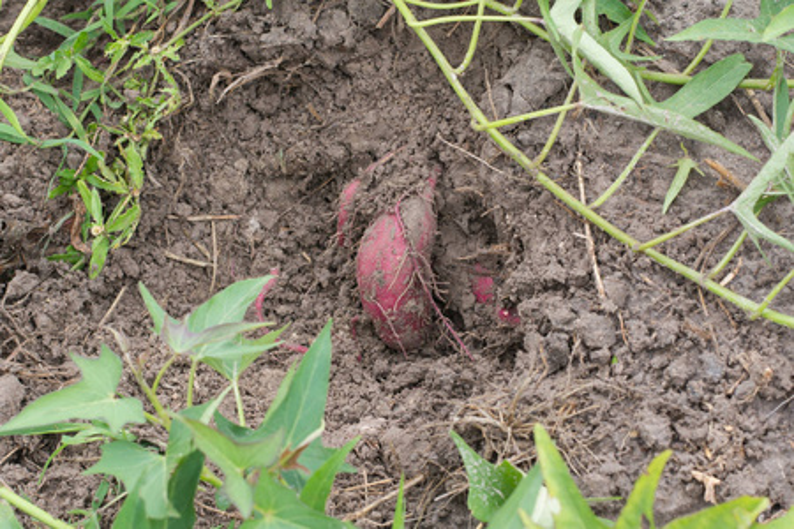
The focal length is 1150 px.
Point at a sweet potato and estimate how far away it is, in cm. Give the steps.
Position in the image: (399, 270)
Edges: (392, 348), (433, 177)
Size in pixels = sqrt((433 - 392)^2 + (348 - 177)^2) = 176 px
True size ≈ 13.0 cm
Depth = focal length * true size / size in pixels = 1150 * 13.0 / 176 = 84.9 cm
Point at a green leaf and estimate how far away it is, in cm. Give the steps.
Position in the image: (650, 113)
Edges: (577, 81), (754, 157)
Size in pixels = sqrt((754 - 577)^2 + (157 - 81)^2) = 193 px
True size ≈ 12.0 cm
Depth = focal length * true size / size in pixels = 1150 * 12.0 / 193 = 71.5 cm
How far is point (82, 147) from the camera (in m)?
0.835
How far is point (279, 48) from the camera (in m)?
0.878
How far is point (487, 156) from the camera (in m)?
0.825
